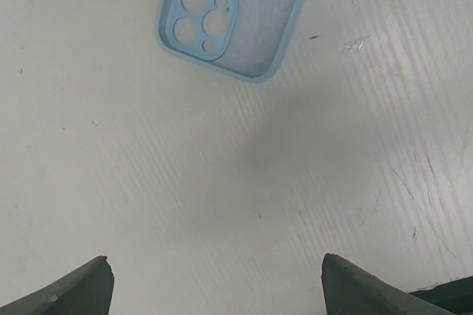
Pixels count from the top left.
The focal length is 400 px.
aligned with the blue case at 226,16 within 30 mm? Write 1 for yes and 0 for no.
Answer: 1
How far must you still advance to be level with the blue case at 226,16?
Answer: Around 172 mm
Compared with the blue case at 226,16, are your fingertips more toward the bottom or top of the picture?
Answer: Bottom
